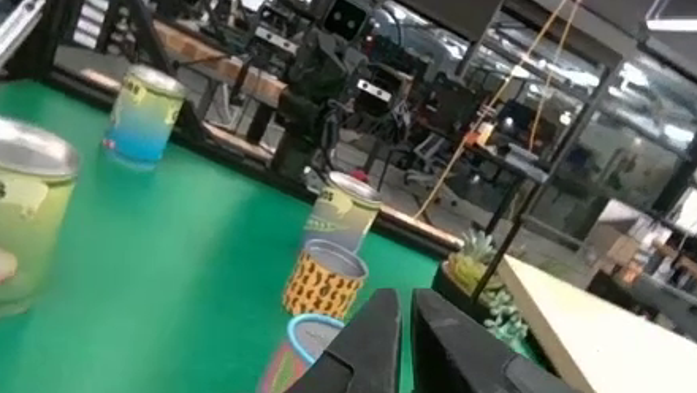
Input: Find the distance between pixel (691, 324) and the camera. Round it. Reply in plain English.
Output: The camera is separated from pixel (691, 324) by 123 inches.
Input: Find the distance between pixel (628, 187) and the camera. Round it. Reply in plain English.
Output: The camera is separated from pixel (628, 187) by 188 inches.
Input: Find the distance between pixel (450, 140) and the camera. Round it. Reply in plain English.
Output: The camera is separated from pixel (450, 140) by 181 inches.
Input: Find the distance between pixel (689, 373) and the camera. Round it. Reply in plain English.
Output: The camera is separated from pixel (689, 373) by 12 inches.
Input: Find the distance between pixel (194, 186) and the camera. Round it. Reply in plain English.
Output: The camera is separated from pixel (194, 186) by 25 inches.
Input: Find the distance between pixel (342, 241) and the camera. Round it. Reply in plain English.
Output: The camera is separated from pixel (342, 241) by 22 inches.
